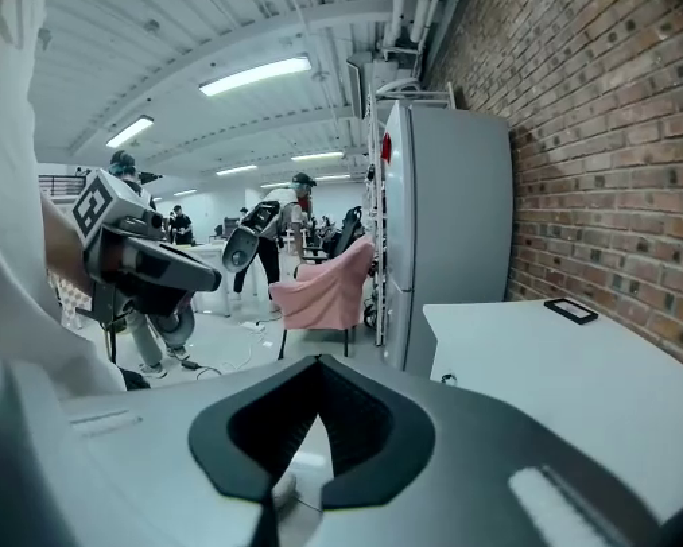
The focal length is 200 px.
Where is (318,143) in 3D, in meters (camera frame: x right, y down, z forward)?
(-0.468, -2.880, 3.972)

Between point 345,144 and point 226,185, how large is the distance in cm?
292.2

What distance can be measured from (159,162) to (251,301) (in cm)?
426.6

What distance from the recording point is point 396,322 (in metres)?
1.034

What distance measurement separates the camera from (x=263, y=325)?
1.974 m

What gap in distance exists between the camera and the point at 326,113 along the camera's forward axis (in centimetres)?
287.2

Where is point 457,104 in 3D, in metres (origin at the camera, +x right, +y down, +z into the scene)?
(0.928, -1.273, 1.172)

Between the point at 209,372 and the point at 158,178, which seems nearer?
the point at 209,372

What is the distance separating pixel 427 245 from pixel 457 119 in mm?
594

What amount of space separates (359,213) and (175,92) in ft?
9.748

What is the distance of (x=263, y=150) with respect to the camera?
12.914ft

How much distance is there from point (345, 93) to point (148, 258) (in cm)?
355.2

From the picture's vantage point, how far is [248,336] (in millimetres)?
1784

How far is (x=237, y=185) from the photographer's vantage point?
4078mm

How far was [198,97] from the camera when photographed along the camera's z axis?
1.852 metres

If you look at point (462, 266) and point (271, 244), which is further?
point (271, 244)

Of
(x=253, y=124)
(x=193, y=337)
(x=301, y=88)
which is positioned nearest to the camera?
(x=193, y=337)

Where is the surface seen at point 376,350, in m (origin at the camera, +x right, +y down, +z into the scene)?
(0.285, 0.622, 1.590)

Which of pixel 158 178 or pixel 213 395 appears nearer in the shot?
pixel 213 395

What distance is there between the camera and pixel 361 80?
6.486ft

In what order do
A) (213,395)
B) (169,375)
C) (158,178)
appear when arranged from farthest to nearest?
(158,178), (169,375), (213,395)

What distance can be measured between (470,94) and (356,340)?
81.90 inches

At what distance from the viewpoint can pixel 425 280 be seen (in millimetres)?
908
